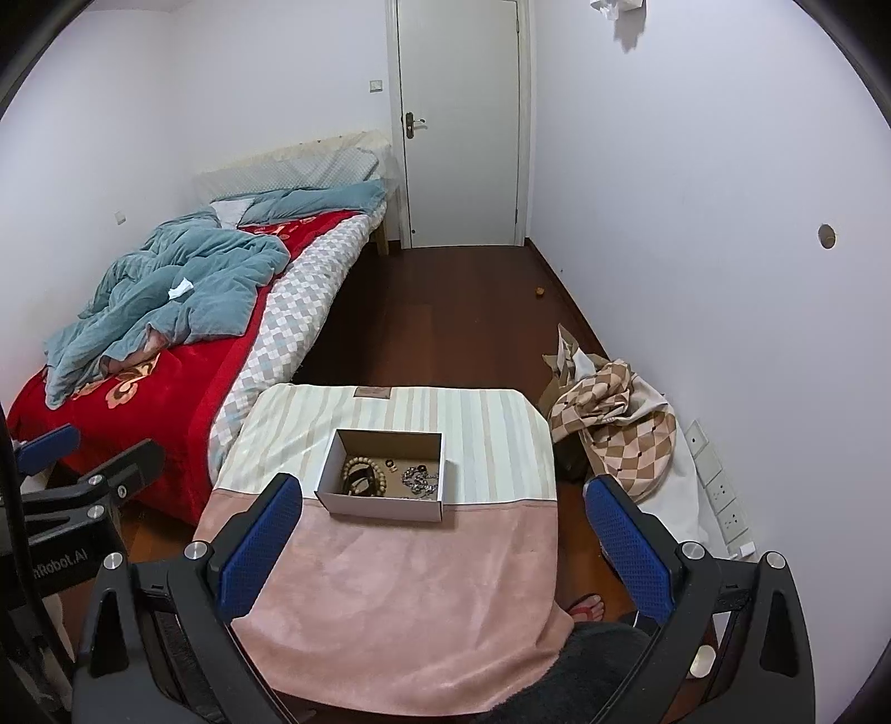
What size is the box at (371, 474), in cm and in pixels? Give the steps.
True size ≈ 19.4 cm
Edges: (321, 472), (443, 477)
Size in pixels = √((443 - 321)² + (477 - 472)²) = 122 px
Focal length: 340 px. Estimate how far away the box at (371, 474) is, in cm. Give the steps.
Distance = focal length × true size / size in pixels = 340 × 19.4 / 122 = 54.1 cm
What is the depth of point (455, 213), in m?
2.321
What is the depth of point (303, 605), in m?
0.379
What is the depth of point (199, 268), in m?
0.933
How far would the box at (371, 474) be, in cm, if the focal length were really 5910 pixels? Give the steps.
Distance = focal length × true size / size in pixels = 5910 × 19.4 / 122 = 939.8 cm
